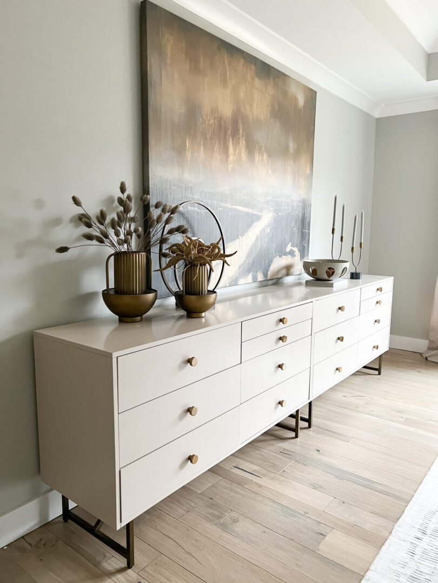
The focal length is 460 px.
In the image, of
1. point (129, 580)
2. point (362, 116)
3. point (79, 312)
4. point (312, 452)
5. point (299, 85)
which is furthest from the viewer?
point (362, 116)

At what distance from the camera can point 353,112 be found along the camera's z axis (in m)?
3.83

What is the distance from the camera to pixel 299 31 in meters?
2.60

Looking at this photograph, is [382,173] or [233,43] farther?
[382,173]

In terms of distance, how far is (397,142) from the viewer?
4184mm

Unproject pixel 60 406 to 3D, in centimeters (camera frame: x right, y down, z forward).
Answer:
(-56, 41, 162)

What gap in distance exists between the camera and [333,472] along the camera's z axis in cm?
218

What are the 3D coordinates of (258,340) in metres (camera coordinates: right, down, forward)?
(0.18, 0.22, 2.04)

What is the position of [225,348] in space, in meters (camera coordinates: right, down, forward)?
(0.03, 0.23, 1.84)

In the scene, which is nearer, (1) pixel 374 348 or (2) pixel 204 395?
(2) pixel 204 395

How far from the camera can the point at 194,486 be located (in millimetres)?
2045

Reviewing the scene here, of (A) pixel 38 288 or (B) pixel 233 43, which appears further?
(B) pixel 233 43

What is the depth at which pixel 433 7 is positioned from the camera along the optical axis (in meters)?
3.01

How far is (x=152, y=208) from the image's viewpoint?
2.03 metres

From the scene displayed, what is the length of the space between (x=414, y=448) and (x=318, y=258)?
160 cm

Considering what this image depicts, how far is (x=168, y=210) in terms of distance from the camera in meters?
2.06

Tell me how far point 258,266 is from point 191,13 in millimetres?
1373

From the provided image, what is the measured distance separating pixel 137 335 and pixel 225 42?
1646 millimetres

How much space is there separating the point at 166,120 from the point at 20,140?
2.33ft

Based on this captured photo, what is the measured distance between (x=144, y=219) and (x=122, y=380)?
86cm

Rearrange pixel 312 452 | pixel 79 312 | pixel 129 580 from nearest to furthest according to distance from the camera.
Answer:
1. pixel 129 580
2. pixel 79 312
3. pixel 312 452

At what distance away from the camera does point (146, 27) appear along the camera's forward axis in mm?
1915

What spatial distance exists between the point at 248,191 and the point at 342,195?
1463mm
